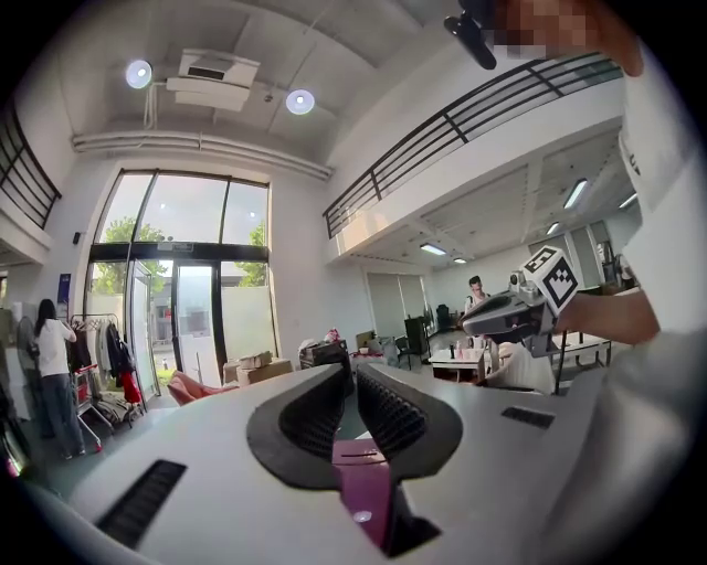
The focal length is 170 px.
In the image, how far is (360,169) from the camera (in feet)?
10.043

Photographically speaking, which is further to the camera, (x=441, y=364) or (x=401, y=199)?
(x=401, y=199)

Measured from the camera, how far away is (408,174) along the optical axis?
225.5 cm

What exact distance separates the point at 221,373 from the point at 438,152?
15.453 feet

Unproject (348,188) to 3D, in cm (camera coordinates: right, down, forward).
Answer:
(0.0, -200.4, 322.5)

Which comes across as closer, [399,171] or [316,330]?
[399,171]

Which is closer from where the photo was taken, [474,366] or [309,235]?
[474,366]

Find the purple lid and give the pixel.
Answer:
(365, 480)

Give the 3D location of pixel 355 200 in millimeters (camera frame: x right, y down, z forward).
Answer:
(135, -1704, 3204)

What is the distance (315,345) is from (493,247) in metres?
6.013

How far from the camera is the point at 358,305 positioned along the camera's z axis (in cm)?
405.6

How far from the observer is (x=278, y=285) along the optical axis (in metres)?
2.945

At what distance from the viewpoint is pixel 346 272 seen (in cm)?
401.7

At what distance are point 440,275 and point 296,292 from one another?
522.6 cm

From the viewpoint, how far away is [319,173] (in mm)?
3826

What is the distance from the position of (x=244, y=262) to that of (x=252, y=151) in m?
2.444

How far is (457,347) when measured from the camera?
1669 mm

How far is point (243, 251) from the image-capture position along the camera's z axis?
9.284 feet
